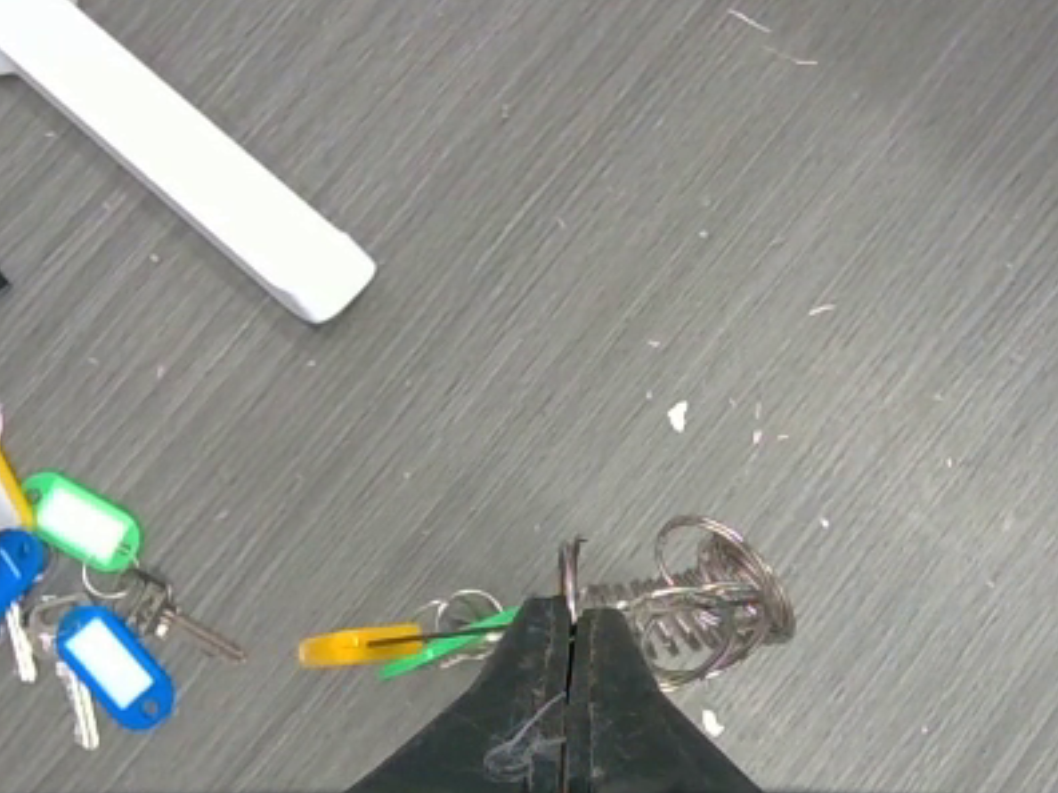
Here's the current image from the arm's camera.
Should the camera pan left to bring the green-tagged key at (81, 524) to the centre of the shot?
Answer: yes
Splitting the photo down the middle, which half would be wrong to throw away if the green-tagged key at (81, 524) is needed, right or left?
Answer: left
